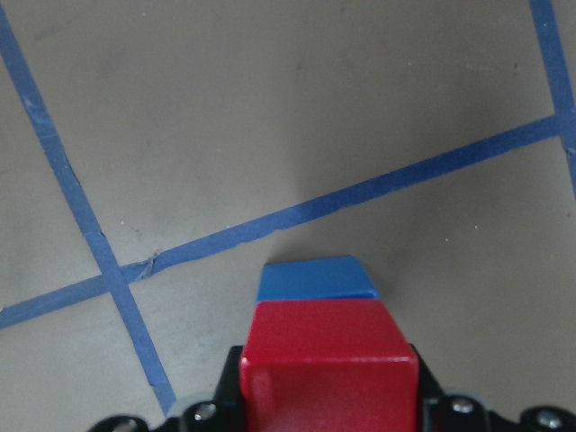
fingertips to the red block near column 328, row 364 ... 42 millimetres
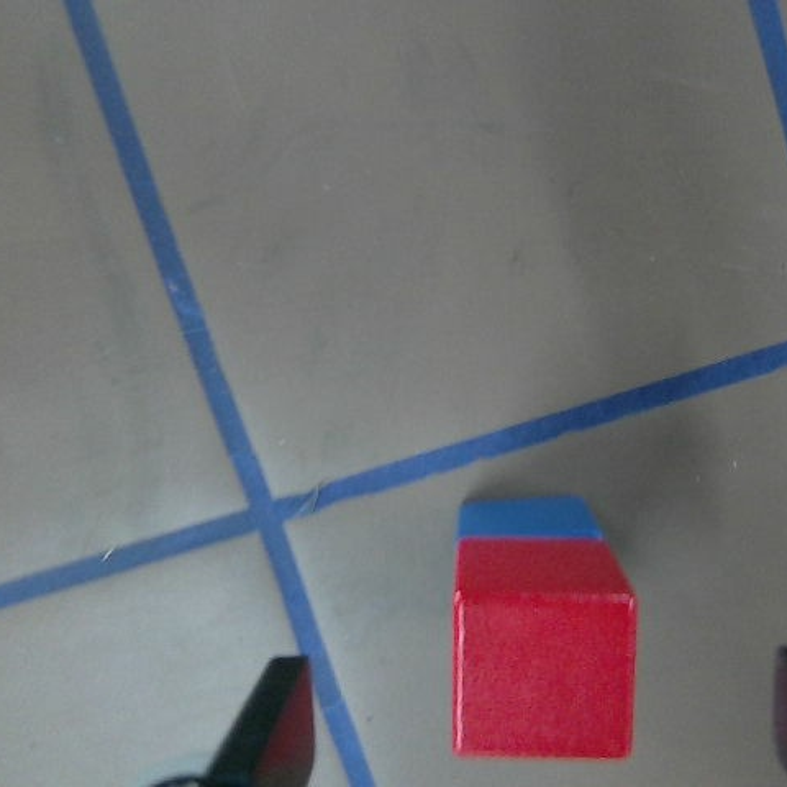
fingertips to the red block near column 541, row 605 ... 39 millimetres
